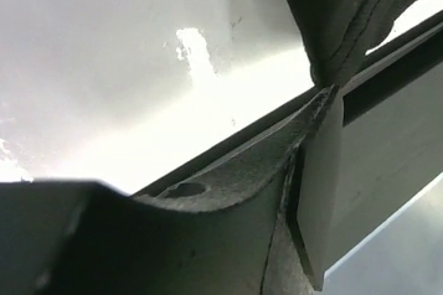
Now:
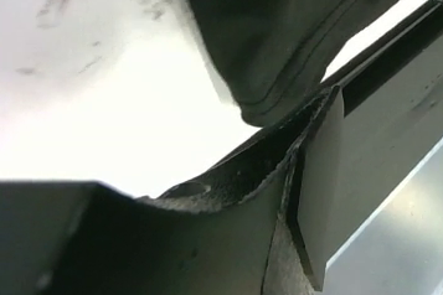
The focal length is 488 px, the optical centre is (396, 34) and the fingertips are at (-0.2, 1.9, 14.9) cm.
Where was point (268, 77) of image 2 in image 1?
[336, 33]
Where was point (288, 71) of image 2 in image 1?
[352, 30]
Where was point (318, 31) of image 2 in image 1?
out of view
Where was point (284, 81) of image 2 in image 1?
[349, 41]
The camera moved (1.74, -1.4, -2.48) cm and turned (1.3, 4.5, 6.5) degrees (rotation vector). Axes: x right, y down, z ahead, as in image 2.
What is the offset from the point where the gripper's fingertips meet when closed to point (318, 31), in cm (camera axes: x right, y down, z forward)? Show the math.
Same point in image 1: out of view, so can't triangulate
Depth ≈ 20.2 cm
Right of the camera = (x − centre x) × depth ÷ focal length = (318 − 396) × 20.2 ÷ 488 = -3.2 cm
Down from the camera = (y − centre y) × depth ÷ focal length = (31 − 34) × 20.2 ÷ 488 = -0.1 cm
Offset = (right, down, depth) − fingertips = (-3.2, -0.1, 20.2) − (-0.2, 1.9, 14.9) = (-3.0, -2.0, 5.3) cm
If I closed now, would that point be between the fingertips? no
